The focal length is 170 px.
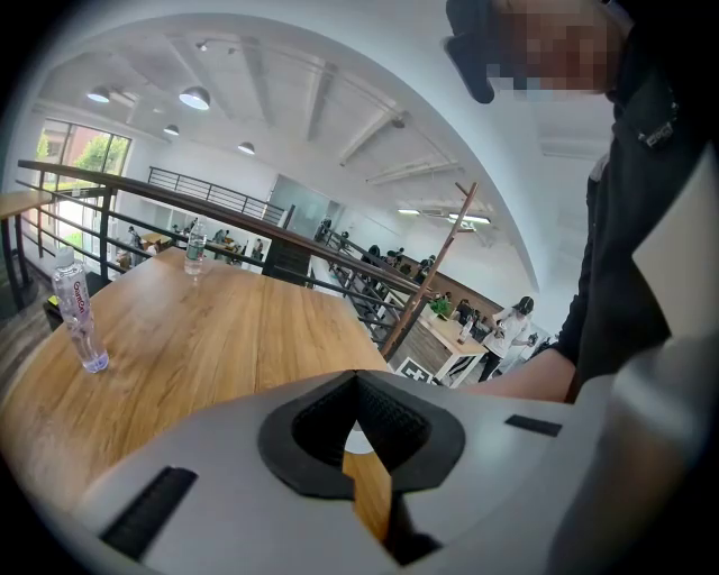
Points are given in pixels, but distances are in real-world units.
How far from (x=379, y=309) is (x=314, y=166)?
5.130 meters

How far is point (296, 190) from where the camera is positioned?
5030 mm

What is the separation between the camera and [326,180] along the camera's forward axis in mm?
4997

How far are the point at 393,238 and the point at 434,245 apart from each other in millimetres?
1585

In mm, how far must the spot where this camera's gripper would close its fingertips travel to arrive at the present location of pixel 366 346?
606

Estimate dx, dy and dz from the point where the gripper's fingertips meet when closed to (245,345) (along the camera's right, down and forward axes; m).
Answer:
(-0.313, 0.106, 0.294)

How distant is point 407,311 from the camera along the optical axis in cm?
88.8

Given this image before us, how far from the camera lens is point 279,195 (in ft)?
16.147

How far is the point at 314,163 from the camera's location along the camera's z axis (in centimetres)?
461.9

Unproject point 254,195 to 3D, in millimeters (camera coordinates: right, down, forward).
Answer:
(-3237, -2911, 4520)

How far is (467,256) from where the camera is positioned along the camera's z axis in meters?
4.159

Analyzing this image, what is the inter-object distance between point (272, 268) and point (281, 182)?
5.486m

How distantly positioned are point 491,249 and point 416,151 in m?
3.044

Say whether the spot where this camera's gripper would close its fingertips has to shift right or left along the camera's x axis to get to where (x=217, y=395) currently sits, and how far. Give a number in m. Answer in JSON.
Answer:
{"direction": "left", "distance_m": 0.290}

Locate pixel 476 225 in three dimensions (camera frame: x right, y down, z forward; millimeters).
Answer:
(2976, -1548, 3547)

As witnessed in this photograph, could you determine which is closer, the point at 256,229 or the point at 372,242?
the point at 256,229

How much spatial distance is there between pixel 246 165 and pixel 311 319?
6.088 m

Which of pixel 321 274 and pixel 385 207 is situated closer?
pixel 321 274

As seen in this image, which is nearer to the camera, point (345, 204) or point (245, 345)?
point (245, 345)

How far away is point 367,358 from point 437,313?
1.239 meters

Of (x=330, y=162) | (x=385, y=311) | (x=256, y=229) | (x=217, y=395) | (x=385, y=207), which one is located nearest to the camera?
(x=217, y=395)

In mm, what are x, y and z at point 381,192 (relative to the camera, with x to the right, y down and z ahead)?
(899, -3457, 5654)

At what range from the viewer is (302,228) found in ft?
18.440

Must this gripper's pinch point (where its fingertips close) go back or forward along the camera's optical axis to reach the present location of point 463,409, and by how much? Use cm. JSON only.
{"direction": "back", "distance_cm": 5.4}

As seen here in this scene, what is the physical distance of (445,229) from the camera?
4.805 meters

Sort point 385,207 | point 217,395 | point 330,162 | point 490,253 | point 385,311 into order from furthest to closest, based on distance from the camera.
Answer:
point 385,207 → point 330,162 → point 490,253 → point 385,311 → point 217,395

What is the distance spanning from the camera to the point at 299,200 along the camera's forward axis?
5.192 m
